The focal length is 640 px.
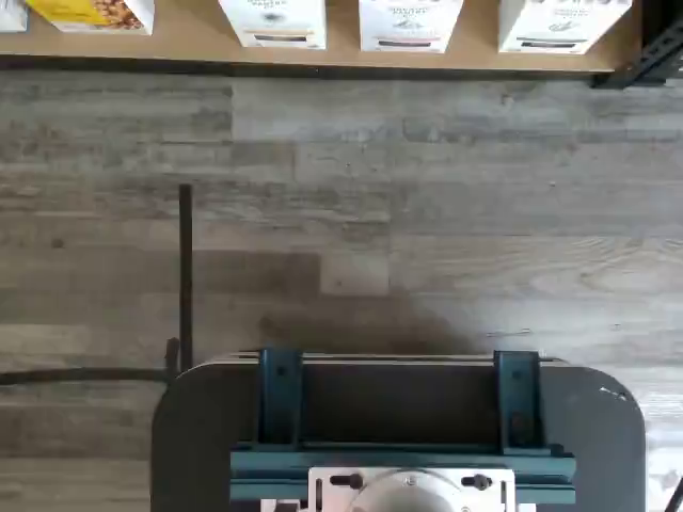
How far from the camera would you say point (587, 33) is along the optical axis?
825 millimetres

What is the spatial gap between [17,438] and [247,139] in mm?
589

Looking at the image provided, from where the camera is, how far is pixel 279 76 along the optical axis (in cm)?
99.0

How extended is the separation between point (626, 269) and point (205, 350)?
0.659 metres

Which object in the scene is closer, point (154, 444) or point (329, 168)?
point (154, 444)

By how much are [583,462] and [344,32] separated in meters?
0.647

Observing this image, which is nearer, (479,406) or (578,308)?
(479,406)

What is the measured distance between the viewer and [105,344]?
1.007m

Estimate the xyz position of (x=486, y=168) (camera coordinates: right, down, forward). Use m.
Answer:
(0.208, -0.153, 0.988)

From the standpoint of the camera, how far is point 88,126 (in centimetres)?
100.4

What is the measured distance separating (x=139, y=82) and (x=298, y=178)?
28.6 centimetres

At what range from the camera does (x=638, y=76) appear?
93.3 centimetres

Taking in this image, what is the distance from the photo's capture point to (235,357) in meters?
0.689

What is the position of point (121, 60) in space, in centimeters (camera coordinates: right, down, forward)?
(-33.7, -30.4, 95.1)

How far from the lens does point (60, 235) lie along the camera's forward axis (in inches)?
39.67

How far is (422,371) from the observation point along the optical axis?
0.644 m

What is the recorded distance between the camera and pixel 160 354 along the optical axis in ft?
3.293

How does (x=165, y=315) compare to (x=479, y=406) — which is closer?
(x=479, y=406)

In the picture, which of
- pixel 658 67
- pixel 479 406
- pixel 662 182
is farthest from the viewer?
pixel 662 182

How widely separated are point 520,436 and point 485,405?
5.1 cm

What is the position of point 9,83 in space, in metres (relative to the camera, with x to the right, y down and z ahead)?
(-0.531, -0.286, 1.006)

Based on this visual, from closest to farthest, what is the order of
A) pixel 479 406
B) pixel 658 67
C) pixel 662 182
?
pixel 479 406
pixel 658 67
pixel 662 182

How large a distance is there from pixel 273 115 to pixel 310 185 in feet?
0.396
